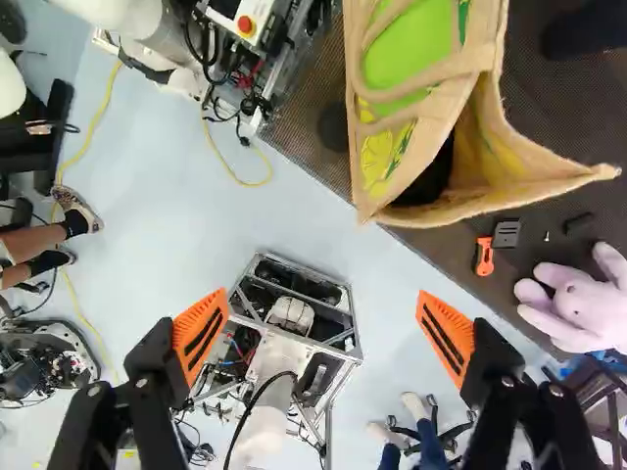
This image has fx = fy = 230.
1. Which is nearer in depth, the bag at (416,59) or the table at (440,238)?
The bag
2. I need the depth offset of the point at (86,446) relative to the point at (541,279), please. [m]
-0.488 m
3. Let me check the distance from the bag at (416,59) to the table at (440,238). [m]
0.387 m
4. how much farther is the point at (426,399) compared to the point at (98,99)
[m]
0.706 m
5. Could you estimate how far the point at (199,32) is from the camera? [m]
0.543 m
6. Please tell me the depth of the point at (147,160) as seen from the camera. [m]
1.122 m
